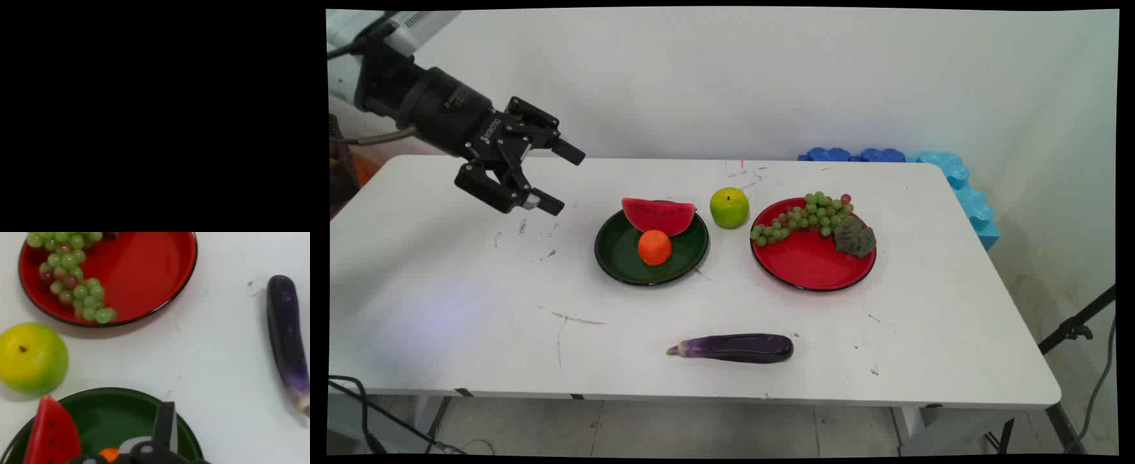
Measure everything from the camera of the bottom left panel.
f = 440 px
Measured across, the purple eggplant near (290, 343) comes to 3.5 centimetres.
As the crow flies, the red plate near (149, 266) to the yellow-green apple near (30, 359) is 21.5 centimetres.
